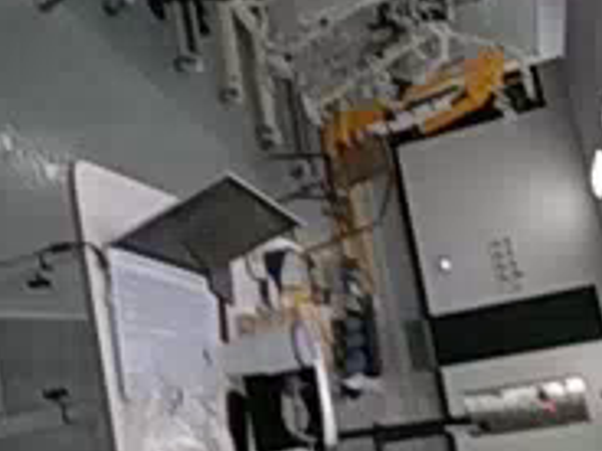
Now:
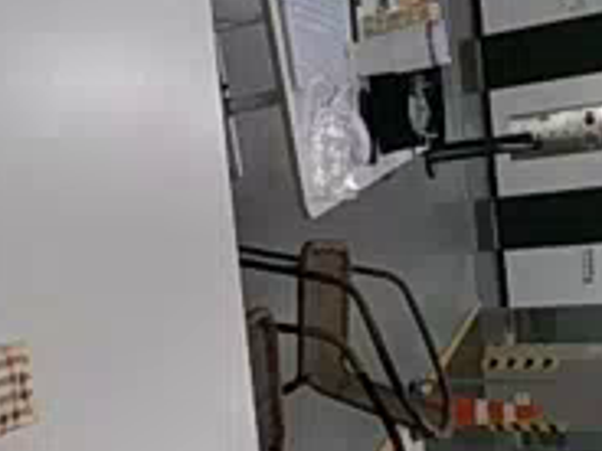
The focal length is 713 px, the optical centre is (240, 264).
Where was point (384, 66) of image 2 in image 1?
[257, 367]
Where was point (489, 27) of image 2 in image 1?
[435, 308]
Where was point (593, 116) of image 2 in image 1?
[545, 391]
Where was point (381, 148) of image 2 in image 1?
out of view
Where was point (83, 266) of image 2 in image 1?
out of view
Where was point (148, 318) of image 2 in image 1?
out of view
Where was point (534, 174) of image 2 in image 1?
out of view
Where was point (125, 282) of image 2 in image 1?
out of view
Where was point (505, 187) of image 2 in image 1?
out of view
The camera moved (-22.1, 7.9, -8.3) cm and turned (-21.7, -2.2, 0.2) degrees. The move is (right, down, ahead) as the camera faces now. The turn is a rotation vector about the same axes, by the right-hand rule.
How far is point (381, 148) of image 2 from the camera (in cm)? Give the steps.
Same point in image 1: out of view, so can't triangulate
Depth by eye ≈ 159.2 cm
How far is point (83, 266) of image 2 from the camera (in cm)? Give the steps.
Same point in image 1: out of view, so can't triangulate
Depth by eye ≈ 47.5 cm
